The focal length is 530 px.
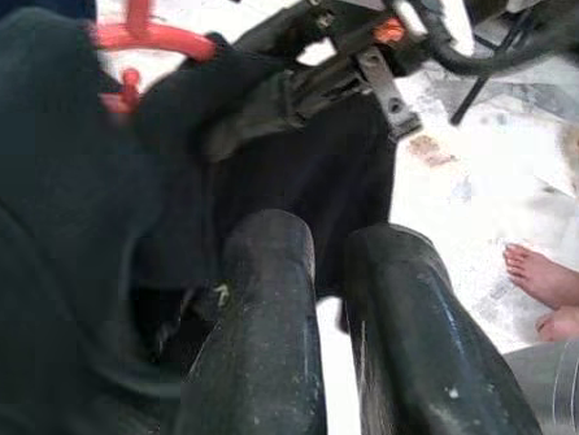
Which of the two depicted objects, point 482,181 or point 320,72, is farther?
point 482,181

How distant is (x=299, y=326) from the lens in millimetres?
65

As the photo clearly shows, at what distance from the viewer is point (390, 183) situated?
0.273m

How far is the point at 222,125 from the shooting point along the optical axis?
8.32 inches

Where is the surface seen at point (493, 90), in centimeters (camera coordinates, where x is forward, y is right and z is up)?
(129.3, 50.6, 31.5)

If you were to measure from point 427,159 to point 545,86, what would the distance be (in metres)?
0.444

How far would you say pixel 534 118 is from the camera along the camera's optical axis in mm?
1253

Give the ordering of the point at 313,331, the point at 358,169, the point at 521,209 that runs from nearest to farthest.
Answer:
the point at 313,331
the point at 358,169
the point at 521,209

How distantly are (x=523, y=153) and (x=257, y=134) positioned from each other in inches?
43.97

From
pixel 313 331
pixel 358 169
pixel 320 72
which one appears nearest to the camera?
pixel 313 331

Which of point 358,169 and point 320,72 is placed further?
point 358,169

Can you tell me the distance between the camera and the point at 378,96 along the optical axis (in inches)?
6.90

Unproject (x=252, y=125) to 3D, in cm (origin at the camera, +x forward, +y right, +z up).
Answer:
(21.0, -1.5, 3.7)

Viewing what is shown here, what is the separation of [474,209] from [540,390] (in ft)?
2.567

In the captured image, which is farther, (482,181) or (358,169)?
(482,181)

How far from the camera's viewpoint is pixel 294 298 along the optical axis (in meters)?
0.070

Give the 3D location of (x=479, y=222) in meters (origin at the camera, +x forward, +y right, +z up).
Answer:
(1.062, 0.386, -0.010)

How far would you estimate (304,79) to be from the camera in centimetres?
19.9

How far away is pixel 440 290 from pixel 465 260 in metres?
0.994

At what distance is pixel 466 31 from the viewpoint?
0.542 feet

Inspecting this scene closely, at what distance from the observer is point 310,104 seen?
0.201m

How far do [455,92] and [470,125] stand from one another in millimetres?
110

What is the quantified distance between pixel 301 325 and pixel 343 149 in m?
0.192
